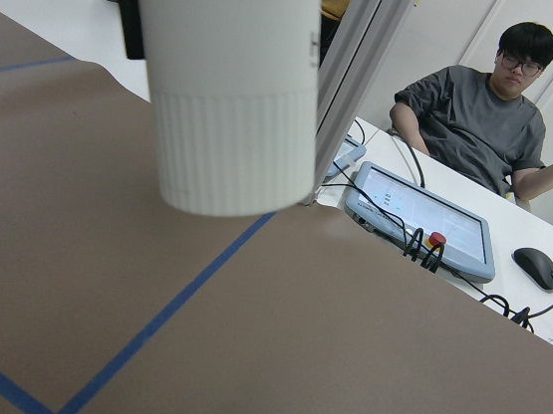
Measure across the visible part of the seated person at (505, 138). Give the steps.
Actual size ~ 54.8 cm
Endpoints: (464, 67), (539, 195)
Size in pixels = sqrt((539 - 464)**2 + (195 - 67)**2) = 148 px
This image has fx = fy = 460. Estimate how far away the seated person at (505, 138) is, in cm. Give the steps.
Depth = focal length * actual size / size in pixels = 460 * 54.8 / 148 = 170.3 cm
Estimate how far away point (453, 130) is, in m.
1.70
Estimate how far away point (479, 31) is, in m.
2.24
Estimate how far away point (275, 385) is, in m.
0.38
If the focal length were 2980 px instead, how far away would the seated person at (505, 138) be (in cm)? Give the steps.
Depth = focal length * actual size / size in pixels = 2980 * 54.8 / 148 = 1103.4 cm
